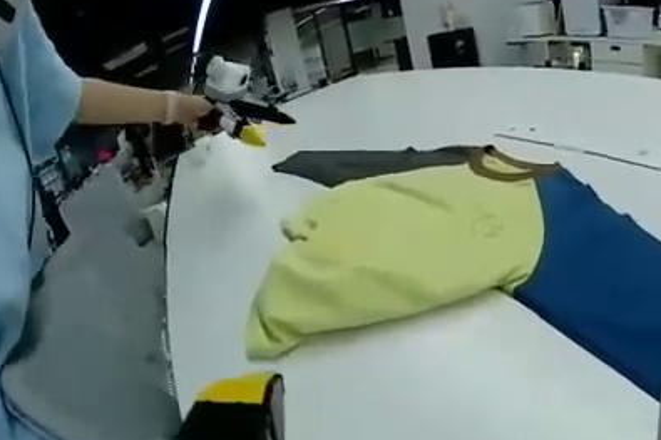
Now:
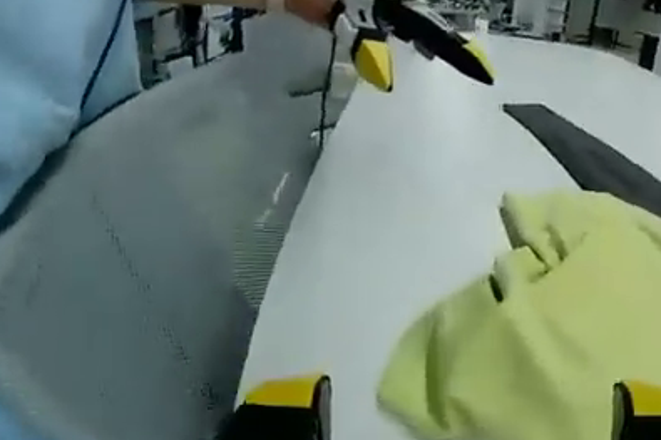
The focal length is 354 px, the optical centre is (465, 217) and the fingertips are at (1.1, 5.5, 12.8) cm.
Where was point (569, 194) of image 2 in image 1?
[319, 195]
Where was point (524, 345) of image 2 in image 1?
[294, 271]
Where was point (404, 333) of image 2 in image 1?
[247, 317]
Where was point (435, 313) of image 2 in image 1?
[257, 297]
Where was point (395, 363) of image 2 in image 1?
[249, 333]
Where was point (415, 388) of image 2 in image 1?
[260, 334]
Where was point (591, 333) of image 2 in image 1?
[337, 251]
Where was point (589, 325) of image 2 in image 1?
[337, 249]
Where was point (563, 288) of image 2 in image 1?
[316, 241]
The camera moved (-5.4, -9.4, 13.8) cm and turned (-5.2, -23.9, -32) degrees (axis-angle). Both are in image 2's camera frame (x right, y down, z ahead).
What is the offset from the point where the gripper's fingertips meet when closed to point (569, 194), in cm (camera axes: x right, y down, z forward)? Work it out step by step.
Match in image 1: (319, 195)
Lens distortion: too large to triangulate
Estimated depth ≈ 34.8 cm
Right of the camera ≈ 10.6 cm
Down from the camera ≈ -2.3 cm
From the fingertips = (right, down, depth) - fingertips = (10.6, -2.3, 34.8) - (1.1, 5.5, 12.8) = (9.5, -7.8, 22.0) cm
Between the fingers? no
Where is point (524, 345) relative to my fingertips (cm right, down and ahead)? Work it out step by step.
Match in image 1: (294, 271)
Lens distortion: too large to triangulate
Estimated depth ≈ 16.1 cm
Right of the camera ≈ 2.8 cm
Down from the camera ≈ 6.2 cm
From the fingertips = (right, down, depth) - fingertips = (2.8, 6.2, 16.1) - (1.1, 5.5, 12.8) = (1.7, 0.7, 3.3) cm
Between the fingers? no
